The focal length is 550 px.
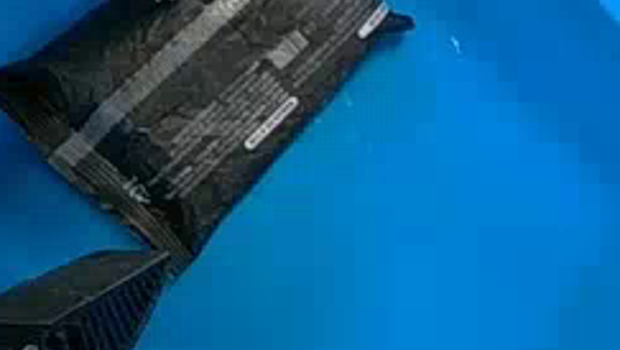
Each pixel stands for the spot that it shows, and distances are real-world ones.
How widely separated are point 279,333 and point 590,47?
15.7cm

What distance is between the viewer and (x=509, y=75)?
0.759ft

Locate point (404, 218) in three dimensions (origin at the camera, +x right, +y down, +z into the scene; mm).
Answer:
(38, 17, 222)

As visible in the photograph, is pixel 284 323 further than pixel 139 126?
Yes

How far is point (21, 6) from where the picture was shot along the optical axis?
0.585ft

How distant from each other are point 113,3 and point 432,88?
0.13 meters

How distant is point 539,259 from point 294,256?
0.10m

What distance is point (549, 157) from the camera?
236mm

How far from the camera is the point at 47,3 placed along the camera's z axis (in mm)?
186

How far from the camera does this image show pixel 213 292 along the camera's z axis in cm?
20.8

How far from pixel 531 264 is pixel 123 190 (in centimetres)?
16.3

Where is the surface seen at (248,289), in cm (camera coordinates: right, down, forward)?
(-2.2, 4.1, 20.9)

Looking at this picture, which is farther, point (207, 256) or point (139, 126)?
point (207, 256)

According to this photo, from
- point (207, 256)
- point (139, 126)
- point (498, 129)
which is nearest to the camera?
point (139, 126)

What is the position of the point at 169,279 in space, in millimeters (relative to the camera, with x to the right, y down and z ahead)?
(-49, 36, 204)

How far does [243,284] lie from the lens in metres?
0.21

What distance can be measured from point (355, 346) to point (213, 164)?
0.09m

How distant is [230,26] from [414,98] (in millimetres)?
84

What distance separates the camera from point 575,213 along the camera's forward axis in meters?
0.23

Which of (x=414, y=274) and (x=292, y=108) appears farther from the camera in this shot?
(x=414, y=274)

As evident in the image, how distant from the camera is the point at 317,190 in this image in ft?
0.71

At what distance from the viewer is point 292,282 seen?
212 millimetres

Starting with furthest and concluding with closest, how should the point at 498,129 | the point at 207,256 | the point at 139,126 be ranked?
the point at 498,129, the point at 207,256, the point at 139,126
